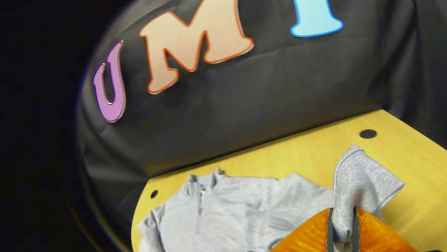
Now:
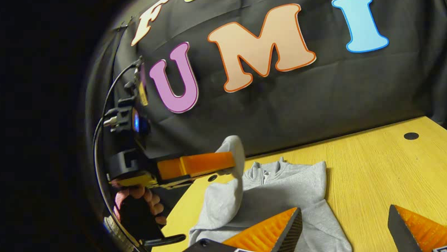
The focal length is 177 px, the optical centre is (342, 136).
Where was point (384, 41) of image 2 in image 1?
[337, 24]
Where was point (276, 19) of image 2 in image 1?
[213, 3]
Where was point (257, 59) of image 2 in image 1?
[184, 51]
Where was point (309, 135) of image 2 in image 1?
[248, 138]
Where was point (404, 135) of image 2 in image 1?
[360, 133]
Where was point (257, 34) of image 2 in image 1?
[188, 22]
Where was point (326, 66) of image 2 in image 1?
[265, 54]
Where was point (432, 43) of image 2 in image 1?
[392, 29]
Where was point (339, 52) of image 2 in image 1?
[282, 37]
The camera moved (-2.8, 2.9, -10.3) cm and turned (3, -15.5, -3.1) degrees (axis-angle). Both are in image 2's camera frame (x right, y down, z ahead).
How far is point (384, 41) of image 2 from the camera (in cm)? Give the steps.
In image 1: (337, 24)
Lens distortion: too large to triangulate
Depth by eye ~ 59.8 cm
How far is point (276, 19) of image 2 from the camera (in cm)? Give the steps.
In image 1: (213, 3)
Lens distortion: too large to triangulate
Depth by eye ~ 49.4 cm
